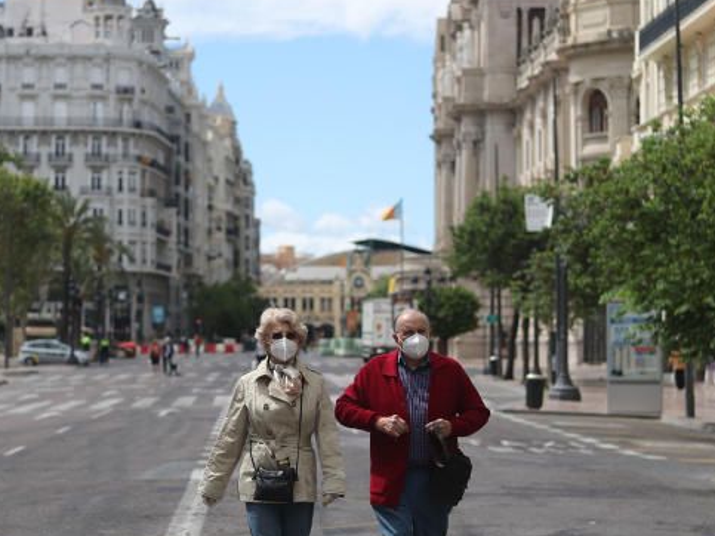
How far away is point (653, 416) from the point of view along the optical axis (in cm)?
4306

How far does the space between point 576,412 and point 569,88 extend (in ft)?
121

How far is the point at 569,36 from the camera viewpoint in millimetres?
78894

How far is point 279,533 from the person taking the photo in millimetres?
8877

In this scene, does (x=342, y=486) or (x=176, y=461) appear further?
(x=176, y=461)

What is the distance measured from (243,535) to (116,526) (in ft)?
4.48

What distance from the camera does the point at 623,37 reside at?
245ft

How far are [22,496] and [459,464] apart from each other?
411 inches

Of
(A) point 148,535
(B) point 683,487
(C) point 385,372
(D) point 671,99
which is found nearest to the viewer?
(C) point 385,372

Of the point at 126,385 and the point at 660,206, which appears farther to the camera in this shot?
the point at 126,385

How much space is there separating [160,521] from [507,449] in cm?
1384

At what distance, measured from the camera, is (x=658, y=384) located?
141 ft

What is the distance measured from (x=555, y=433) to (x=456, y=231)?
38419 millimetres

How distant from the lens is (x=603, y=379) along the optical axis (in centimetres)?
7004

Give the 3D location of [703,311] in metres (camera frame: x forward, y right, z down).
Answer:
(35.10, 7.13, 0.91)

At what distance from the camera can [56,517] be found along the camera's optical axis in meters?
16.0

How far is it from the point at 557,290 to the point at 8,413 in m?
18.2

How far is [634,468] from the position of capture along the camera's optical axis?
24.5 meters

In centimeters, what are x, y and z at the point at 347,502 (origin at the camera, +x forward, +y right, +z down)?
(1811, -11, 253)

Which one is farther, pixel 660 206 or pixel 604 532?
pixel 660 206

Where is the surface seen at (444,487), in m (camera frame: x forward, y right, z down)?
(8.97, 0.46, 1.17)

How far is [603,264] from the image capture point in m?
37.0

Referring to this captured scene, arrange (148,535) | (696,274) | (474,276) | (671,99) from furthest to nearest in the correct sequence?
(474,276) > (671,99) > (696,274) > (148,535)
